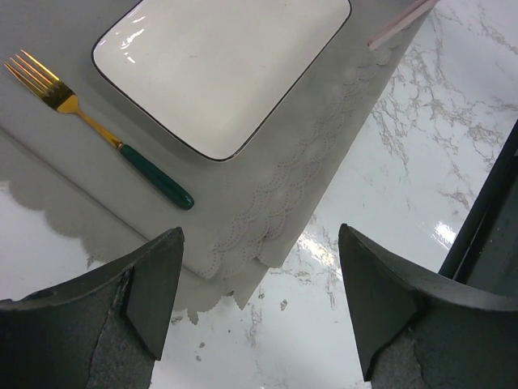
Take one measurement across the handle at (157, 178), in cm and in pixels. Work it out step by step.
True span ≈ 8.2 cm
Endpoints: (121, 147), (191, 207)
Apparent span = √((191 - 121)² + (207 - 147)²) = 92 px
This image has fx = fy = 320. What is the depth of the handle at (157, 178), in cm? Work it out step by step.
Distance = focal length · true span / apparent span = 320 · 8.2 / 92 = 28.5 cm
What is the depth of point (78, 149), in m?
0.28
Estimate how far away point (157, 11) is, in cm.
29.9
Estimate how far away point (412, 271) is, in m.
0.09
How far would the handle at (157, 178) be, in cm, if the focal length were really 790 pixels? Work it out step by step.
Distance = focal length · true span / apparent span = 790 · 8.2 / 92 = 70.4 cm
